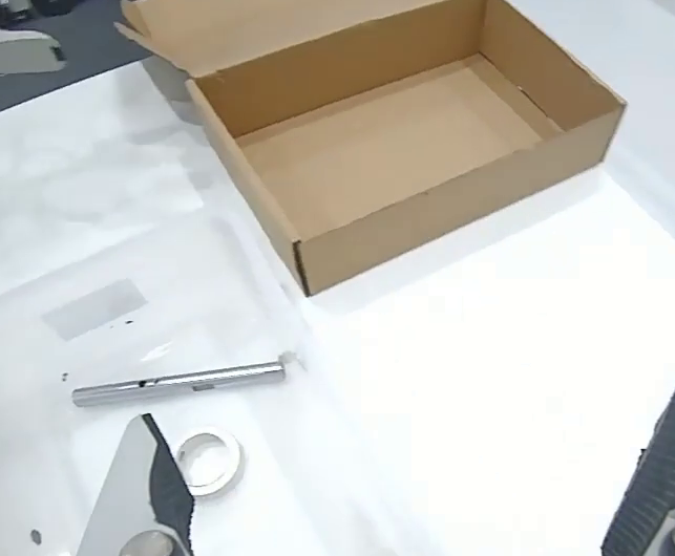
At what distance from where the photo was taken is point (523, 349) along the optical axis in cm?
38.1

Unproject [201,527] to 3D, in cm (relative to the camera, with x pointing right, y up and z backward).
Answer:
(-9.3, -16.6, -32.6)

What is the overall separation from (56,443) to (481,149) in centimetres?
43.9

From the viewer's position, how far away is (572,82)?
47.9cm

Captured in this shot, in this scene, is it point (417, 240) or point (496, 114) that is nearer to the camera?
point (417, 240)

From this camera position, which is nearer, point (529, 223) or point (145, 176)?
point (529, 223)

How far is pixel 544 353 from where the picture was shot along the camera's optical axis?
0.377m

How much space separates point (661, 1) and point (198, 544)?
7.750ft

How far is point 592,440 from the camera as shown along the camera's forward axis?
332 millimetres

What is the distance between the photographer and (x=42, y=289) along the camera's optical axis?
45.7 cm

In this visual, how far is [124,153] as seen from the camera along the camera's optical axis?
1.808ft

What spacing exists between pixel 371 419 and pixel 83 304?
0.834 feet

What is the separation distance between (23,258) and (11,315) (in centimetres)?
6.0

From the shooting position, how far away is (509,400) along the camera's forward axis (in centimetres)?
35.6

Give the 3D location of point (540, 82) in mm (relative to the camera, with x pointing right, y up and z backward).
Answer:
(204, 199, -528)

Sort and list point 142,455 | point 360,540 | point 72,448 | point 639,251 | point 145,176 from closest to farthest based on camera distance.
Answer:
1. point 142,455
2. point 360,540
3. point 72,448
4. point 639,251
5. point 145,176

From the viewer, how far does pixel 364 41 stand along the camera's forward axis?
55.8 cm

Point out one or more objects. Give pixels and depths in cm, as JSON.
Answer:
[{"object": "rod", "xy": [178, 383], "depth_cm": 38.5}]
